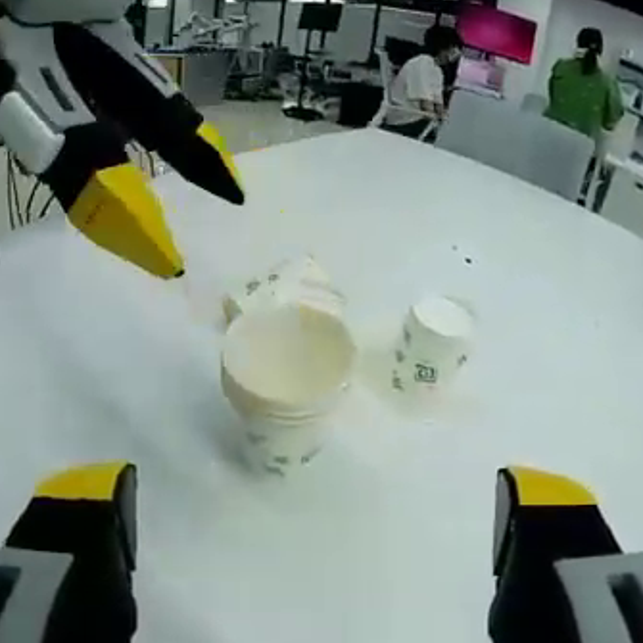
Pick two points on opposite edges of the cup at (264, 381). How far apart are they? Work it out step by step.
Physical span ≈ 6.2 cm
Endpoints: (221, 368), (336, 404)
Span in the image = √((336 − 221)² + (404 − 368)²) = 121 px
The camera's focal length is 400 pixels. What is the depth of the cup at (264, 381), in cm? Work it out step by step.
Distance from the camera = focal length × physical span / span in the image = 400 × 6.2 / 121 = 20.5 cm
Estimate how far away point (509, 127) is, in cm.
97.9
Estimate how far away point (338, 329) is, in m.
0.23
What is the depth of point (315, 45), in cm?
494.3
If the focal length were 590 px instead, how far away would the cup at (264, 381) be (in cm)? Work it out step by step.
Distance from the camera = focal length × physical span / span in the image = 590 × 6.2 / 121 = 30.2 cm
